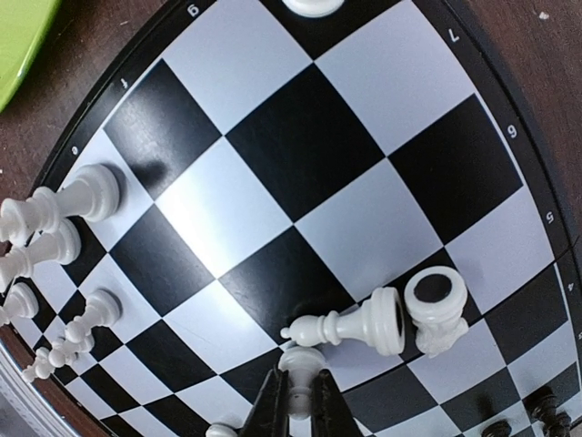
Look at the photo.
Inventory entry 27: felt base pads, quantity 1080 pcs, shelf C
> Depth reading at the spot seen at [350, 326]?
roughly 3 inches
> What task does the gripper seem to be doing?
Picking up chess pieces
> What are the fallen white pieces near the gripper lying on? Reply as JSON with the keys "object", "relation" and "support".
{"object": "fallen white pieces", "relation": "on", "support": "checkered board"}
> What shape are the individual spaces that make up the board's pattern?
They are square, though the lens makes them look distorted.
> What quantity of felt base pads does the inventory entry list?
The entry lists 1080 pcs of felt base pads.
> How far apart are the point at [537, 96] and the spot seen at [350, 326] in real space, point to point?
roughly 4 inches
